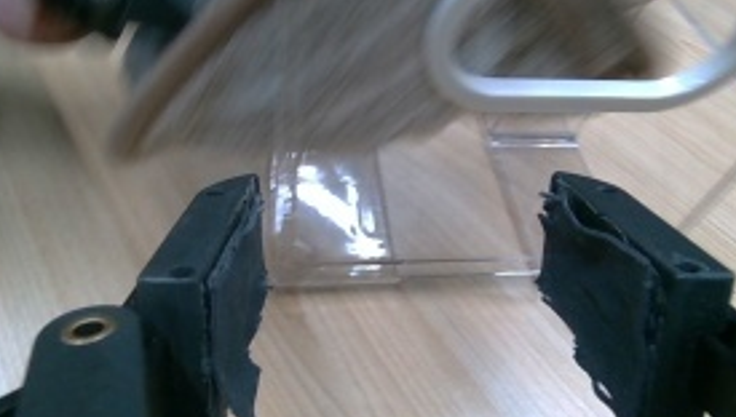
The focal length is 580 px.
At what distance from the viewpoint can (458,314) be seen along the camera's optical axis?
0.214 metres

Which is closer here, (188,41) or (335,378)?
(188,41)

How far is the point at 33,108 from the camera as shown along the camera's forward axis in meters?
0.251

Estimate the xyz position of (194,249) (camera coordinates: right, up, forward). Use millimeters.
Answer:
(-23, -5, 76)

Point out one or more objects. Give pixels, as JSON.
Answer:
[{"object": "oval handle cutout", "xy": [606, 25]}]

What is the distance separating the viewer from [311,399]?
18.8 centimetres

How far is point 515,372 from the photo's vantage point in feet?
0.665

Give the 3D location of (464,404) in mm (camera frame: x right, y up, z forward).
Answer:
(31, -64, 193)

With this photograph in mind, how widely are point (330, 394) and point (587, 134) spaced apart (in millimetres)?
182

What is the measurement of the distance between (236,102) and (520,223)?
5.77 inches

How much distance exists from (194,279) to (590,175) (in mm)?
237

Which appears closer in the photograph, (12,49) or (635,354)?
(635,354)

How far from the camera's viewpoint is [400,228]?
0.773ft

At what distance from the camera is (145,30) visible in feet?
0.444

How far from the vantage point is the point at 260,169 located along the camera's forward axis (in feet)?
0.802

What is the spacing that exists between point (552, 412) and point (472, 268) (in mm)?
58

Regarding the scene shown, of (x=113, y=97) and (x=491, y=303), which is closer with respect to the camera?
(x=491, y=303)

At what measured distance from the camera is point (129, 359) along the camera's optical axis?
0.197 ft
